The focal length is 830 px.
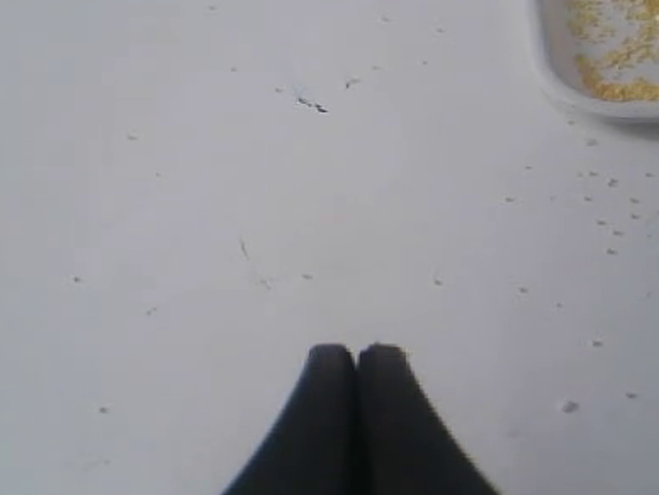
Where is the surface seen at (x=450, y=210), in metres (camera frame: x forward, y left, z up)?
(0.281, -0.041, 0.013)

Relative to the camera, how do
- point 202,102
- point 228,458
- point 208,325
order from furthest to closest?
point 202,102 → point 208,325 → point 228,458

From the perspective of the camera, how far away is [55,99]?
33.0 centimetres

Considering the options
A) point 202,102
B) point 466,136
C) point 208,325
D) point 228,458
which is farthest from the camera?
point 202,102

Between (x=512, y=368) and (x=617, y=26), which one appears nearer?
(x=512, y=368)

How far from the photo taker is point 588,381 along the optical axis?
0.240 meters

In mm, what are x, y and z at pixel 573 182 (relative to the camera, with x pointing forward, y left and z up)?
(284, -83, 22)

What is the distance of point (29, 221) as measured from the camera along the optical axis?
29.2 cm

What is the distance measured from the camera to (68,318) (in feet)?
0.879

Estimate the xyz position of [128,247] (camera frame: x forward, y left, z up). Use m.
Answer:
(0.283, 0.067, 0.000)

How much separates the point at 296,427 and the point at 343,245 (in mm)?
183

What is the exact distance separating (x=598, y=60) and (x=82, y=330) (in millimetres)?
210

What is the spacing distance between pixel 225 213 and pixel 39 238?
63 mm

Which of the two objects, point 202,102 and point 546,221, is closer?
point 546,221

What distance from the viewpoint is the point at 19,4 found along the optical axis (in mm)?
369

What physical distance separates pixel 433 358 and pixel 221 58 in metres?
0.159

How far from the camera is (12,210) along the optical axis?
0.974ft

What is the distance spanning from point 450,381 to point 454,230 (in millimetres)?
55

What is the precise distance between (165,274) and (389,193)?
80 mm

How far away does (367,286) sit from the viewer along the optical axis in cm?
26.6

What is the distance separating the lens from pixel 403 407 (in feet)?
0.320

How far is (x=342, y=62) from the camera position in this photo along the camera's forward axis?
0.329m
